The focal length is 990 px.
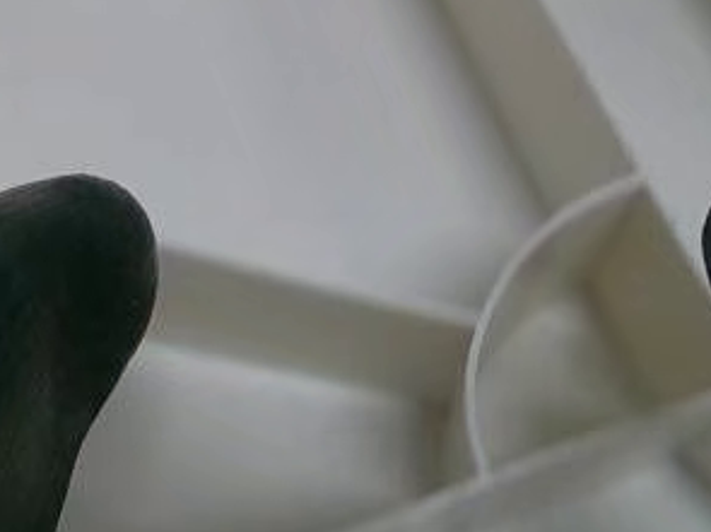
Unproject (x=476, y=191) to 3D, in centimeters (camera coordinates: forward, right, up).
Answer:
(17.2, 2.1, 1.3)

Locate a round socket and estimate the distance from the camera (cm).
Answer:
(557, 355), 15.9 cm

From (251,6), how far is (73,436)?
12.5 cm

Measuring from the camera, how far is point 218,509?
14.8 cm

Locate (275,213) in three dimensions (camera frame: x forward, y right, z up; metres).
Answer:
(0.170, -0.014, 0.009)

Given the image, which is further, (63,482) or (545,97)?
(545,97)

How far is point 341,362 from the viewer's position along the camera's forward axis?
0.157 meters

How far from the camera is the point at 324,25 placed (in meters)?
0.189

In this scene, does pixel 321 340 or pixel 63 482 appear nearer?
pixel 63 482

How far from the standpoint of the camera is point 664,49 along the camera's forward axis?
182 mm

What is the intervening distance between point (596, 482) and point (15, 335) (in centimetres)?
9.8

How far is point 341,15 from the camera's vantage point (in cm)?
19.0

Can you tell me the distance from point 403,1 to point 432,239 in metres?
0.055

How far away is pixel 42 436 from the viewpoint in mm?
78

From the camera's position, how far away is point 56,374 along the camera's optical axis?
0.078 m

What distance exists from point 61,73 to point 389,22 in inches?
2.54

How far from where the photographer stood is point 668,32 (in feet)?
0.603
